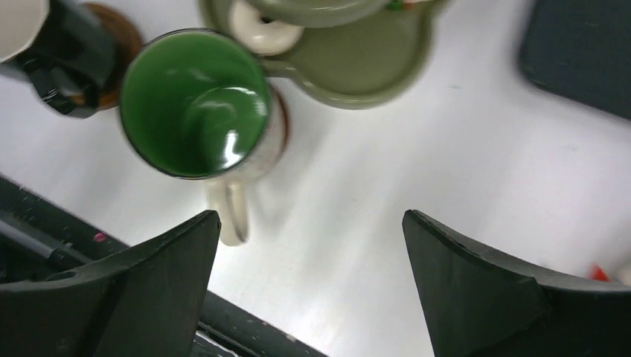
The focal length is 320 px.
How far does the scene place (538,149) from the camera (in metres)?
0.34

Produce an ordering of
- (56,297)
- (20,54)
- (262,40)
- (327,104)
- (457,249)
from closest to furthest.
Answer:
1. (56,297)
2. (457,249)
3. (20,54)
4. (262,40)
5. (327,104)

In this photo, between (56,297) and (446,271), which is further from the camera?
(446,271)

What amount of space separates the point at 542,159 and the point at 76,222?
1.599 feet

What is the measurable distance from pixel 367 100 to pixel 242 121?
0.12m

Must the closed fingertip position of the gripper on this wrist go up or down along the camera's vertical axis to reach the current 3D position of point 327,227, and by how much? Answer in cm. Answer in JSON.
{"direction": "down", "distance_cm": 3.2}

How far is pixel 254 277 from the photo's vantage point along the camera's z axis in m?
0.32

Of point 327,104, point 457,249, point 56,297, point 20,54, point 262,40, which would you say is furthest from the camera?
point 327,104

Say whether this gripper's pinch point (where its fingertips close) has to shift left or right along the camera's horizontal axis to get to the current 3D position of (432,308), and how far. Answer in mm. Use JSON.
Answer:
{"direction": "right", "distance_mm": 44}

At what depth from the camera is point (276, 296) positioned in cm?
32.4

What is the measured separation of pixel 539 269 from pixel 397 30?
30.9 centimetres

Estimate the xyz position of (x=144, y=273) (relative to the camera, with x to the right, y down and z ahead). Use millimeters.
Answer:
(-45, 25, 84)

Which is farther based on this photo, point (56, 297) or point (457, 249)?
point (457, 249)

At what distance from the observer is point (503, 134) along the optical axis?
13.22 inches

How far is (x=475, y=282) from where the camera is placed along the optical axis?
0.08 m

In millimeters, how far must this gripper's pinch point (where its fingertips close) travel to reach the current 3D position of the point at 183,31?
154

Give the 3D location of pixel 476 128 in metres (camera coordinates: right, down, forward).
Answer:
(0.171, -0.054, 0.335)

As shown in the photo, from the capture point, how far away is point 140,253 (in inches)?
3.63

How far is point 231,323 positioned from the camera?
32.4 centimetres

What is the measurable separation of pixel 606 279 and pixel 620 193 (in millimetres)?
91

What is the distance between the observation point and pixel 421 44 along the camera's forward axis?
33.1 cm

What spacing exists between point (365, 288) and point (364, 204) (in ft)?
0.28

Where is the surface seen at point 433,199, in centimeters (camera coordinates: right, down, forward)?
(12.3, 2.1, 33.1)

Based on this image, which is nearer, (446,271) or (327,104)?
(446,271)

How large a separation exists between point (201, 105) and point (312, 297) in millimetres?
216

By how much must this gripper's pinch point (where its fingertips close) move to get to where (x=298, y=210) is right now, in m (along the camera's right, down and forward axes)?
(-0.014, 0.015, 0.178)

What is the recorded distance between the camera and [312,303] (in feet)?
1.06
